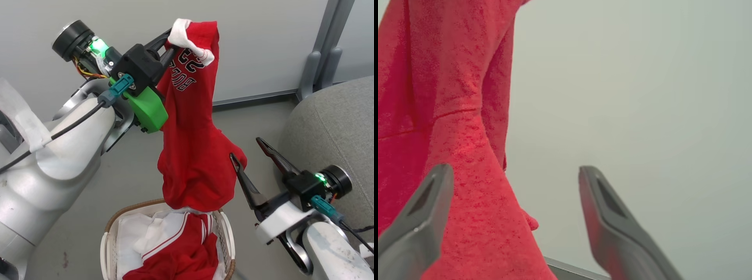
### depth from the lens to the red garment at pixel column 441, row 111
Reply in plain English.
Along the camera's viewing axis, the red garment at pixel column 441, row 111 is 0.136 m out.

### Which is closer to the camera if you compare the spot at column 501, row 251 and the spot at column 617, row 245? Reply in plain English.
When the spot at column 501, row 251 and the spot at column 617, row 245 are compared by distance to the camera, the closer is the spot at column 617, row 245.

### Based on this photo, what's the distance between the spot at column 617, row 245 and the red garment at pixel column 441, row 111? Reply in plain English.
The 3D distance between the spot at column 617, row 245 and the red garment at pixel column 441, row 111 comes to 0.096 m.

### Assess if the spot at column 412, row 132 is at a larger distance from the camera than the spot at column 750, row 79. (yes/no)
No

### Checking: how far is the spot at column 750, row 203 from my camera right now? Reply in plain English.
The spot at column 750, row 203 appears at a camera distance of 0.633 m.

